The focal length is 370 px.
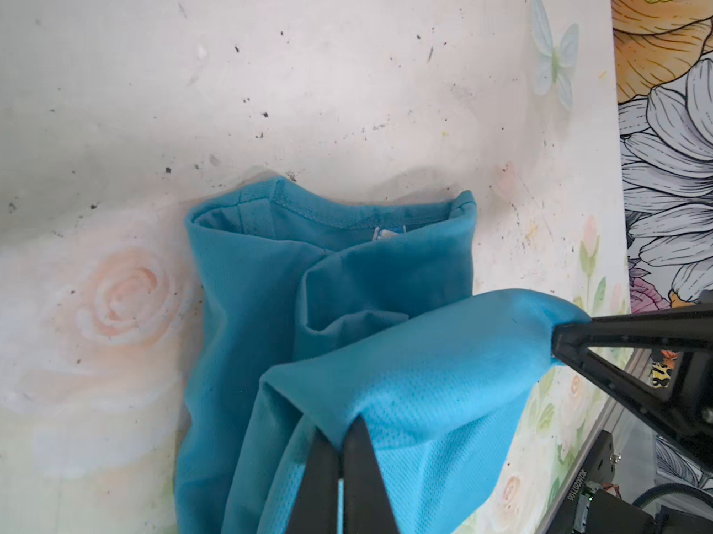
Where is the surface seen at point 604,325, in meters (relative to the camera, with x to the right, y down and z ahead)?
(0.129, 0.028, 0.203)

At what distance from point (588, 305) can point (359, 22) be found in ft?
1.359

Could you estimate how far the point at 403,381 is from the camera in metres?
0.112

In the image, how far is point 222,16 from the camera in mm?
152

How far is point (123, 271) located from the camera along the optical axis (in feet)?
0.467

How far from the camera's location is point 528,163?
13.26 inches

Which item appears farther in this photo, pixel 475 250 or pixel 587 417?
pixel 587 417

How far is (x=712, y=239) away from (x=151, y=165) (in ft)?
2.269

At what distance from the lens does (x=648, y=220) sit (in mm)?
574

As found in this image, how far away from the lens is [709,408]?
18.6 cm

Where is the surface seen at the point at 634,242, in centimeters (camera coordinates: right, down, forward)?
(43.7, -3.9, 60.2)

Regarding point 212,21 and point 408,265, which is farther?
point 408,265

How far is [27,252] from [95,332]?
0.035m

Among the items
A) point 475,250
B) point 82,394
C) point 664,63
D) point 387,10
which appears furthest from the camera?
point 664,63

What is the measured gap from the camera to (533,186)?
0.346 metres

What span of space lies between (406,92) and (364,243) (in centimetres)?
9.6

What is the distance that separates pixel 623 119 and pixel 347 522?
0.660 meters

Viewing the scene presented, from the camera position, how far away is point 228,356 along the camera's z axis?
0.157 meters

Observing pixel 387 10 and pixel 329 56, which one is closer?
pixel 329 56

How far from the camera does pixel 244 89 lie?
16.3 centimetres

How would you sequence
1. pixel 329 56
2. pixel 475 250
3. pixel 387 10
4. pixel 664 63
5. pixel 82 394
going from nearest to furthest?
1. pixel 82 394
2. pixel 329 56
3. pixel 387 10
4. pixel 475 250
5. pixel 664 63

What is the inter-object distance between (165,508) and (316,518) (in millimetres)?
135

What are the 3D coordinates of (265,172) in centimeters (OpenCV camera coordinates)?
(-4.4, -4.3, 17.4)
